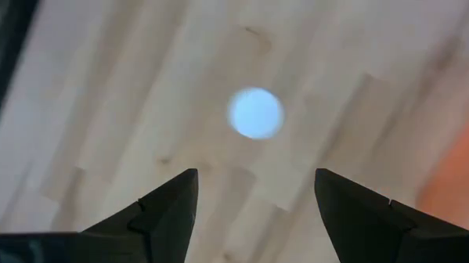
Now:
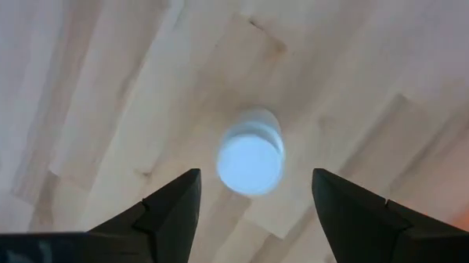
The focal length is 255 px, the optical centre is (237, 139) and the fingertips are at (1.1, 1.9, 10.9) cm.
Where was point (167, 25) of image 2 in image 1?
[181, 37]
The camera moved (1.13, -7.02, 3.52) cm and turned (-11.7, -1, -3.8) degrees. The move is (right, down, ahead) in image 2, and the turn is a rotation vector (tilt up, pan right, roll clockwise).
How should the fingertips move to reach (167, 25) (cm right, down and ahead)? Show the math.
Same point in image 1: (181, 37)
Lens distortion: small
With the camera's turn undone = (181, 37) rotated by (11.7, 1, 3.8) degrees = (189, -33)
Parallax in y = -33 − 25 = -58 px
Pixels from centre = -33 − 139 = -172 px
Depth = (focal length × move down − pixels from centre × move ahead) / parallax = (255 × (-7.02) − (-172) × 3.52) / (-58) = (-1790.1 − (-605.44)) / (-58) = -1184.66 / (-58) = 20.4 cm
Right of the camera = (x − centre x) × depth / focal length = (167 − 237) × 20.4 / 255 = -5.6 cm
Down from the camera = (y − centre y) × depth / focal length = (25 − 139) × 20.4 / 255 = -9.1 cm
Offset = (right, down, depth) − fingertips = (-5.6, -9.1, 20.4) − (1.1, 1.9, 10.9) = (-6.7, -11.0, 9.5) cm
Between the fingers? no
